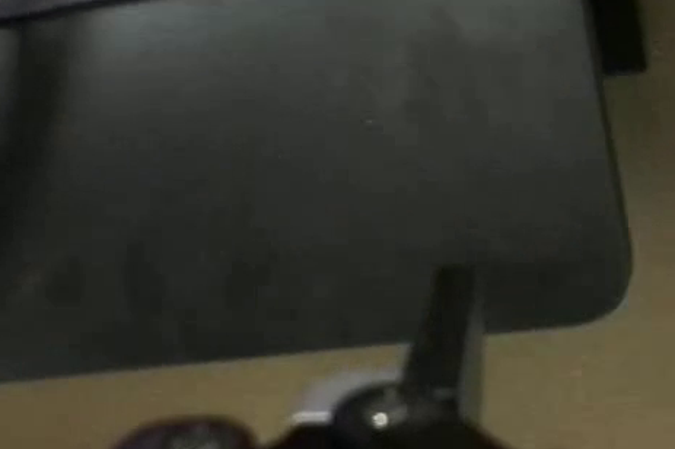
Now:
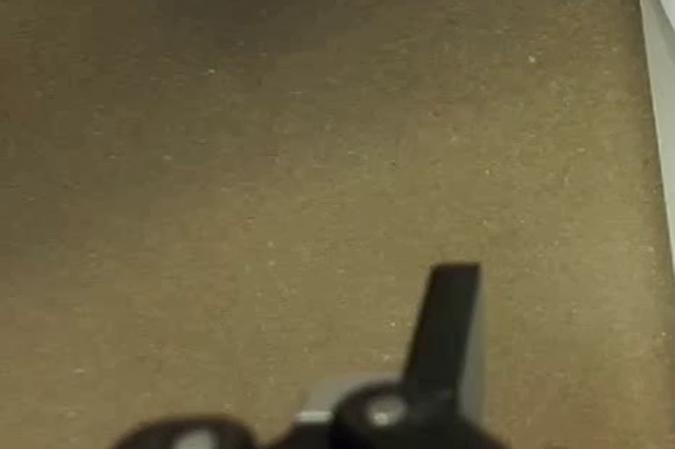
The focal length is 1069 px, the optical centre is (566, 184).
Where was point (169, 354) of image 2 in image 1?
hidden
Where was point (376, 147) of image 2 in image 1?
out of view
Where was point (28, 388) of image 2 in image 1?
hidden
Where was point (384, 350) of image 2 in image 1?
out of view
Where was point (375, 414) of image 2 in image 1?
on the gripper
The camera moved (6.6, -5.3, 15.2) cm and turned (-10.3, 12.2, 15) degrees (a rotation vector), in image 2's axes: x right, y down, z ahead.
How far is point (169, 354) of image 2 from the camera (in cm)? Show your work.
Same point in image 1: hidden, so can't triangulate
Depth by eye ≈ 97.8 cm
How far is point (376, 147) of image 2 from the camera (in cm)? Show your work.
Same point in image 1: out of view, so can't triangulate
Depth by eye ≈ 92.1 cm
